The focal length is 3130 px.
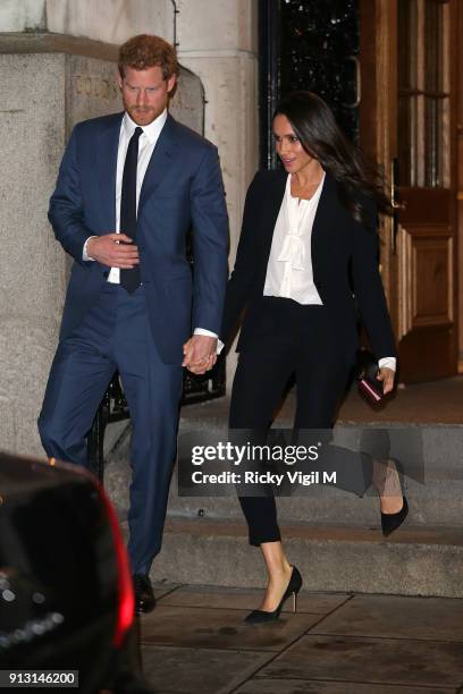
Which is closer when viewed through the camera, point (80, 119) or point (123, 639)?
point (123, 639)

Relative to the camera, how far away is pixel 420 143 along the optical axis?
18.8m

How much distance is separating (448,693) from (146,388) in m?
2.51

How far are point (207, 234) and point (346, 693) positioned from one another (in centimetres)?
258

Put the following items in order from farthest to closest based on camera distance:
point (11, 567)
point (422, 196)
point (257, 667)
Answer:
1. point (422, 196)
2. point (257, 667)
3. point (11, 567)

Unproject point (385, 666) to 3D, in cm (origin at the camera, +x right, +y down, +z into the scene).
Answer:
(54, 112, 1097)

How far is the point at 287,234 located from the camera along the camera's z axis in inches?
481

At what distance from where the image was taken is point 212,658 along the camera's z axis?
37.0 ft

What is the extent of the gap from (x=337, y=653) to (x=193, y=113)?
6.00 m

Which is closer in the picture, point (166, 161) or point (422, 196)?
point (166, 161)

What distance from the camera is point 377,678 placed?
34.9 feet

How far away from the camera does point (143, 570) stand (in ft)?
40.3

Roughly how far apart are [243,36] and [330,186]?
5228 millimetres

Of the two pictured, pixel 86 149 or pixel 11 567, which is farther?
pixel 86 149

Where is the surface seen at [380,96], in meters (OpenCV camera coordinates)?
(0.86, -1.44, 18.02)

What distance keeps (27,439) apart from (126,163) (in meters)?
2.37

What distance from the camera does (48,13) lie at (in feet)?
47.2

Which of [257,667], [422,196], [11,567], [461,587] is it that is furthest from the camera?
[422,196]

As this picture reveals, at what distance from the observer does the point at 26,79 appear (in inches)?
558

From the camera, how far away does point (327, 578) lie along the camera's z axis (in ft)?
43.9

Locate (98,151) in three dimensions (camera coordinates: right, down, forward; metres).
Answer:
(-0.53, -0.78, 12.46)

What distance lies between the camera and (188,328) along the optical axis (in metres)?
12.5

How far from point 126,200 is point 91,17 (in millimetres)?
2767
